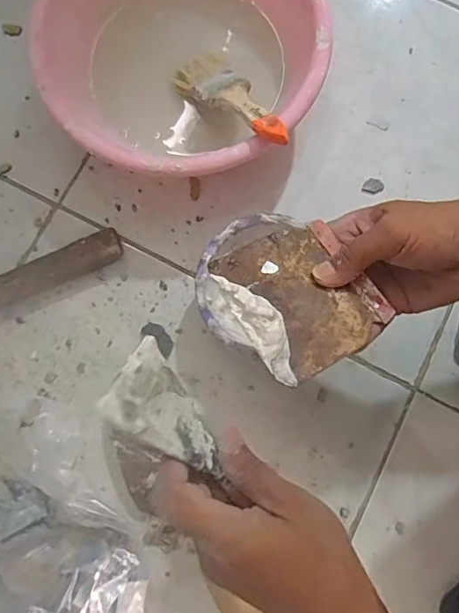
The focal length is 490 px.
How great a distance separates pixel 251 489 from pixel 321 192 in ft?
0.998

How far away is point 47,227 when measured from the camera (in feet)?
1.671

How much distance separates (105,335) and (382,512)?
0.309m

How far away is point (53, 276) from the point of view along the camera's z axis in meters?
0.482

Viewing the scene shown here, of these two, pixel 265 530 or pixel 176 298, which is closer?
pixel 265 530

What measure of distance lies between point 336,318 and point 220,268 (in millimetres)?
87

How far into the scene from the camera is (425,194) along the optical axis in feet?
1.629

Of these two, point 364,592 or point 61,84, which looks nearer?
point 364,592

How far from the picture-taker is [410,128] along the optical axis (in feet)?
1.637

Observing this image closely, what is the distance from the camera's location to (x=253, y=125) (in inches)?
16.07

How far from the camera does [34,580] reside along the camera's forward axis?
0.427 m

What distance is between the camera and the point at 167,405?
32.7cm

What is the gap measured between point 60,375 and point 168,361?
0.347 ft

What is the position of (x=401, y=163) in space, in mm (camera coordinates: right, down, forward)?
(182, -151, 499)

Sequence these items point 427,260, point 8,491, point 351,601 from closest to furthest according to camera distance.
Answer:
1. point 351,601
2. point 427,260
3. point 8,491

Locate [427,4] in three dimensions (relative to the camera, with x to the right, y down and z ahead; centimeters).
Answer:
(22.4, -34.0, 51.0)

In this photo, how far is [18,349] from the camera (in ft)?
1.645

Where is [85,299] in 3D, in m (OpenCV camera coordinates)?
(-0.143, -0.009, 0.502)

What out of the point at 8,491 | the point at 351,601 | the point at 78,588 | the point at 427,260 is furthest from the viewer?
the point at 8,491

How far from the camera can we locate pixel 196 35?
50.4 cm

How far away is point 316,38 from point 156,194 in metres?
0.219

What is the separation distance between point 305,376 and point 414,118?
341 millimetres
